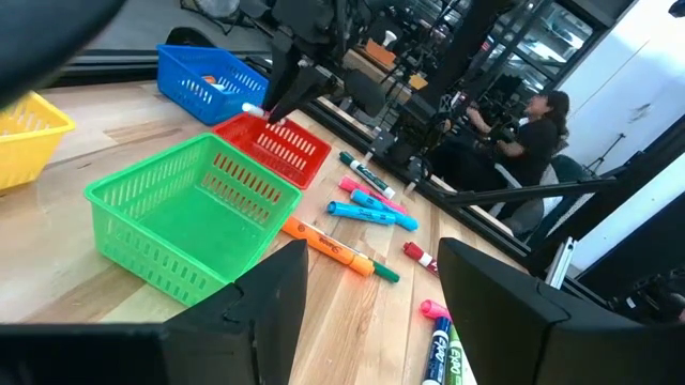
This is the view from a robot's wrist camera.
Operator check: the blue marker near (338, 209) left or right of TCP?

Left.

